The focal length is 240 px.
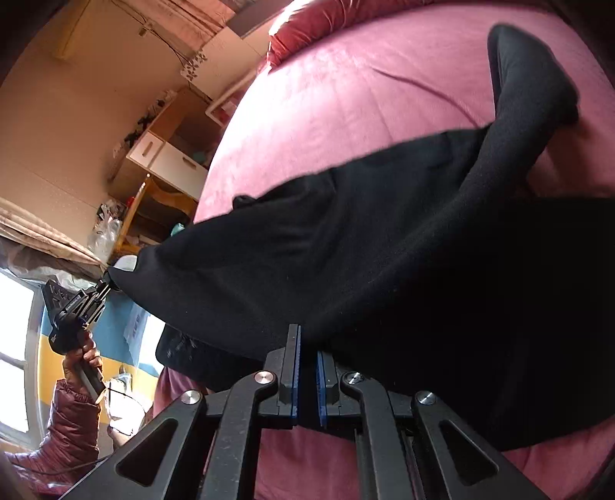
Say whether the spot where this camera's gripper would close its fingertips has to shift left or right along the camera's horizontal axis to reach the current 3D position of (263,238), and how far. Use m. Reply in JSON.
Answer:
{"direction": "left", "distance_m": 0.039}

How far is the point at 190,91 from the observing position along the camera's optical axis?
55.63 inches

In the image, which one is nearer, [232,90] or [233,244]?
[233,244]

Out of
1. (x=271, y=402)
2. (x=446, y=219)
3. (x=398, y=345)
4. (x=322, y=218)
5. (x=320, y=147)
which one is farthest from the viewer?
(x=320, y=147)

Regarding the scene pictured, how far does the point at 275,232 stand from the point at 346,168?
9.4 centimetres

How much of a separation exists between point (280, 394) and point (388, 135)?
27.1 cm

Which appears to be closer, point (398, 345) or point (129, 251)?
point (398, 345)

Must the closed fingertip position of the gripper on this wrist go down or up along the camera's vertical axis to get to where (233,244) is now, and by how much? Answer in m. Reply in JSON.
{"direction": "up", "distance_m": 0.060}

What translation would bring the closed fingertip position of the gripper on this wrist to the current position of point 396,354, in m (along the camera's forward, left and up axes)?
(0.027, -0.066, -0.027)

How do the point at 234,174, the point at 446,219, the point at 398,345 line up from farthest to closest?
the point at 234,174 → the point at 398,345 → the point at 446,219

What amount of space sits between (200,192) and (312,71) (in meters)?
1.223

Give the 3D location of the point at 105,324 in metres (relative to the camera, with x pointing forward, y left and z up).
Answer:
(0.925, 1.091, -0.308)

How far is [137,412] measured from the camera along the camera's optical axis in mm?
657

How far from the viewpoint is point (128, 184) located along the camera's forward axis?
46.74 inches

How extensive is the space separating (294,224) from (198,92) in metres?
2.105

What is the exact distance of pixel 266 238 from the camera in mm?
216

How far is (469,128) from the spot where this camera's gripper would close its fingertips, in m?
0.248

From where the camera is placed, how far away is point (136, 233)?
4.187 ft

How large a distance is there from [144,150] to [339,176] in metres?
1.514

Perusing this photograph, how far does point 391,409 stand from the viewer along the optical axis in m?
0.059

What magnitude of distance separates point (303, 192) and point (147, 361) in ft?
2.890

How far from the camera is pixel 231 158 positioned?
0.493 meters

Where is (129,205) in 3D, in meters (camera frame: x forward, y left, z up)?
(1.062, 1.022, 0.365)

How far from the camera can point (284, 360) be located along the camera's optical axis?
0.290ft

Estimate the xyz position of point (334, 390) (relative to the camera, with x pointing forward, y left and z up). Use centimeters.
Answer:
(7.3, -1.0, -4.2)

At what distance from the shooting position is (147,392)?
2.163 feet

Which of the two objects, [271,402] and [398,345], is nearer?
[271,402]
